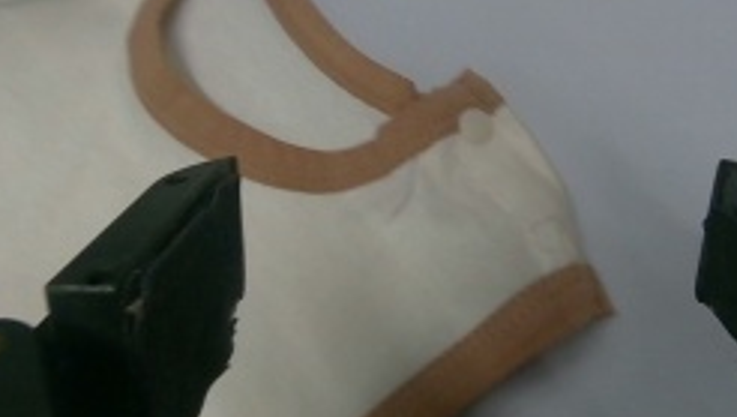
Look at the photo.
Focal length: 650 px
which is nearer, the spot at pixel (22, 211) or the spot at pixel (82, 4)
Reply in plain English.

Should be the spot at pixel (22, 211).

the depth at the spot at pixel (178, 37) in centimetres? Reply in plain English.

Roughly 19.0 cm.

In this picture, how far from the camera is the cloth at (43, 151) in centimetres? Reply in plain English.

Looks like 17.4 cm.

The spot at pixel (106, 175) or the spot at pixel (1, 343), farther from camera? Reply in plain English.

I think the spot at pixel (106, 175).

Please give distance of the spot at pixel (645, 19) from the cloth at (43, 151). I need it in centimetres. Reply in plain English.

Just about 16.8 cm.

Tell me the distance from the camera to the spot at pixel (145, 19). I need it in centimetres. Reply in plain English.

Approximately 19.4 cm.

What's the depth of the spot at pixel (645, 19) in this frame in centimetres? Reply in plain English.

That's 17.8 cm.

